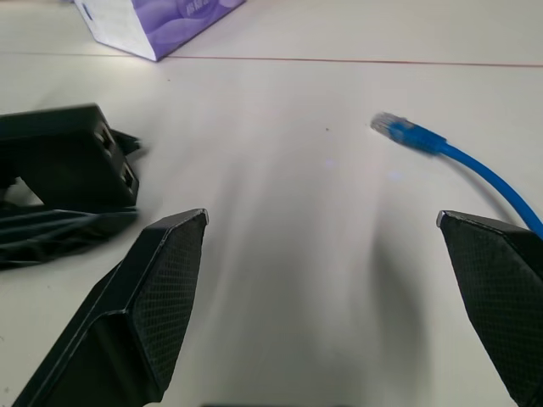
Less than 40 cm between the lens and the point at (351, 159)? Yes
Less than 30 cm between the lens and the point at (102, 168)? Yes
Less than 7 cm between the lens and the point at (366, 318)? No
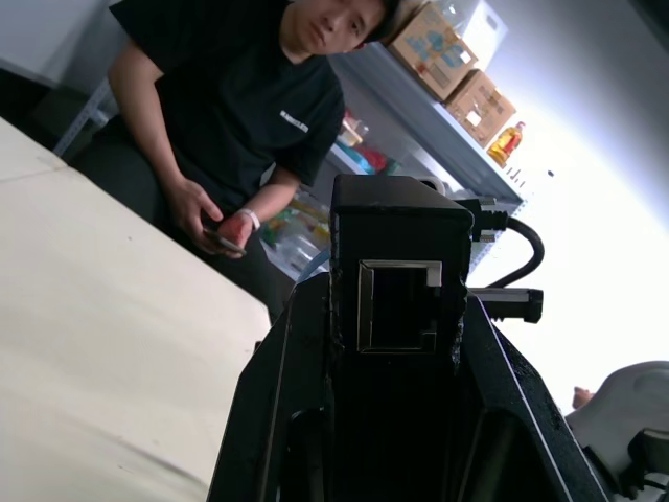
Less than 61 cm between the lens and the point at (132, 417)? Yes
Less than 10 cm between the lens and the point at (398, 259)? Yes
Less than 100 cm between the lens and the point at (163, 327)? Yes
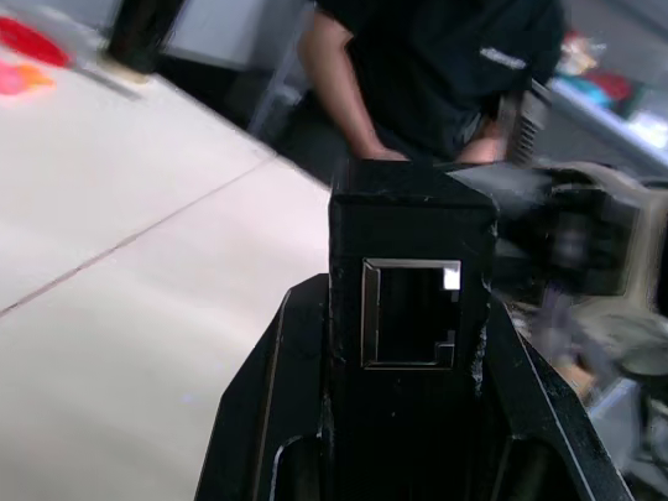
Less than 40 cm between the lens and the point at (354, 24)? No
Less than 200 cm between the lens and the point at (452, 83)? Yes
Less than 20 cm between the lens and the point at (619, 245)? Yes
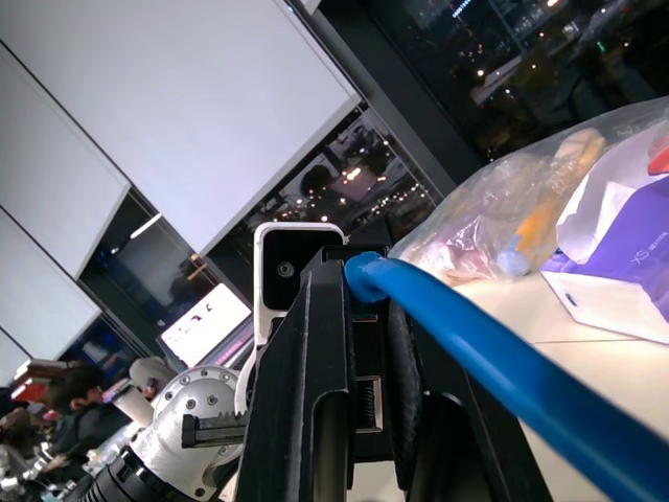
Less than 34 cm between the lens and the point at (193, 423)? Yes
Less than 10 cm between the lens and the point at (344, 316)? Yes
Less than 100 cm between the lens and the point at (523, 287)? Yes
